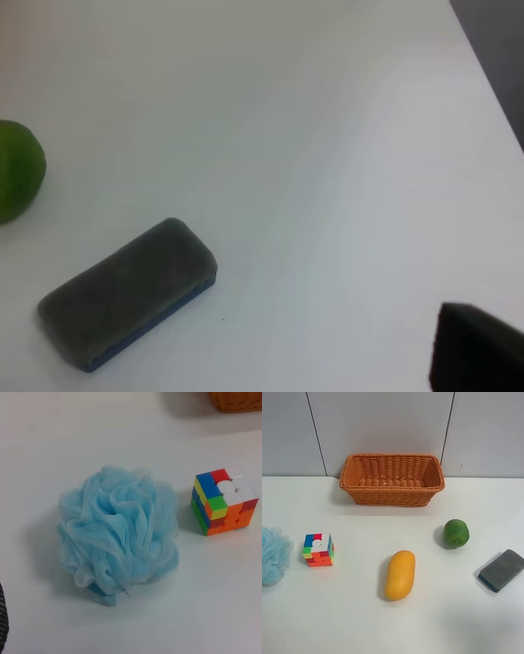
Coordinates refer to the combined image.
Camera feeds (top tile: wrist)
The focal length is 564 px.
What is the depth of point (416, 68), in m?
0.440
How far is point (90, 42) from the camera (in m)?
0.429
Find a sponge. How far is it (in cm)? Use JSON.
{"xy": [125, 292], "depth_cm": 29.3}
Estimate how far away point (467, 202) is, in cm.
36.5
